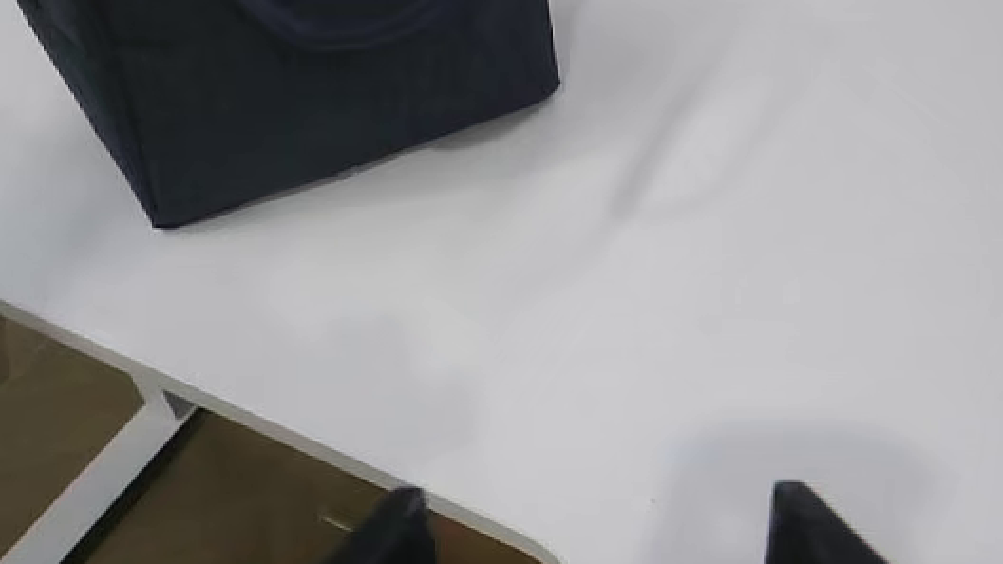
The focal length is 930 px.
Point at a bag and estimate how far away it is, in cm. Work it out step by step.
Pixel: (244, 65)
Opposite edges: (67, 79), (557, 79)
Size in pixels = 557 − 67 = 490 px
Real size ≈ 23.4 cm
Distance from the camera = focal length × real size / size in pixels = 930 × 23.4 / 490 = 44.4 cm
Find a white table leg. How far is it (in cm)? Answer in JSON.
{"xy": [92, 492], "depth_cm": 110.7}
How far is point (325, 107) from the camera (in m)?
0.444
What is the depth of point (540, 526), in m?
0.375
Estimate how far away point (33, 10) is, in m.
0.407
